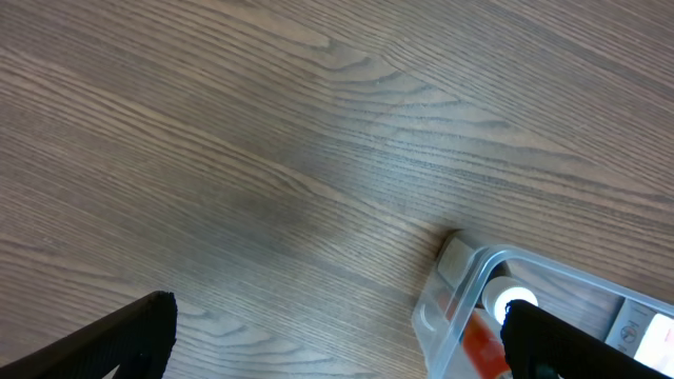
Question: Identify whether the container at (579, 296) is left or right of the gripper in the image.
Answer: Right

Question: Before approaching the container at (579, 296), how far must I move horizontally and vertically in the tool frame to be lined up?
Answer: Right: 24.8 centimeters; down: 17.9 centimeters

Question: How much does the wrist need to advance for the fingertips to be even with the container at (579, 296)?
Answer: 19.6 centimeters

